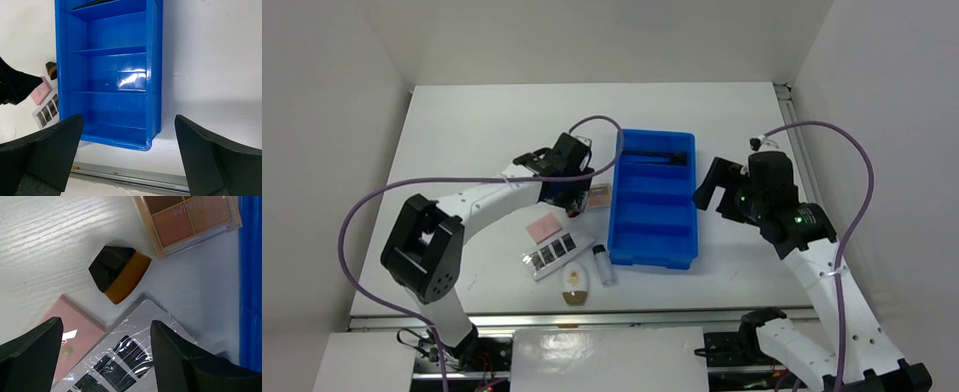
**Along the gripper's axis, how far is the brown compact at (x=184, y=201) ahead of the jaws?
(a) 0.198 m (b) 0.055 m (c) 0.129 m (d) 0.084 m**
d

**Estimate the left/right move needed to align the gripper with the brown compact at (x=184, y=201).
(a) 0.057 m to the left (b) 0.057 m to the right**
b

